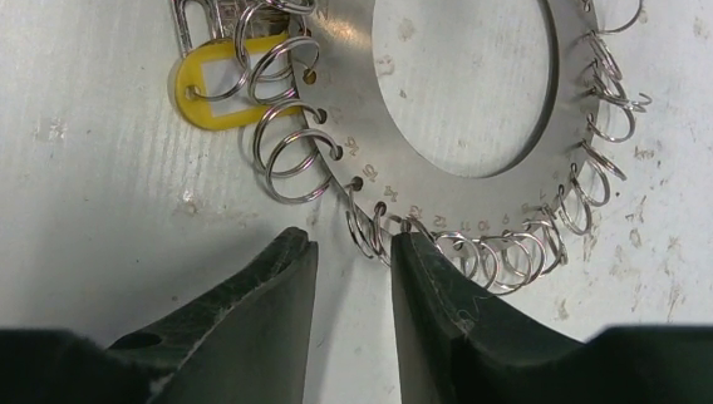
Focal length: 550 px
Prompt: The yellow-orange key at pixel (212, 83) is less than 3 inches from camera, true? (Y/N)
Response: N

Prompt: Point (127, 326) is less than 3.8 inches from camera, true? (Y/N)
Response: N

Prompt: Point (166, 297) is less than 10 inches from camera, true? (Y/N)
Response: Y

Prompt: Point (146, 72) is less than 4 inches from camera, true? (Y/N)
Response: N

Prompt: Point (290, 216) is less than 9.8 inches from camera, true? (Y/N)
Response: Y

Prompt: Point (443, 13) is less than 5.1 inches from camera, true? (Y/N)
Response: N

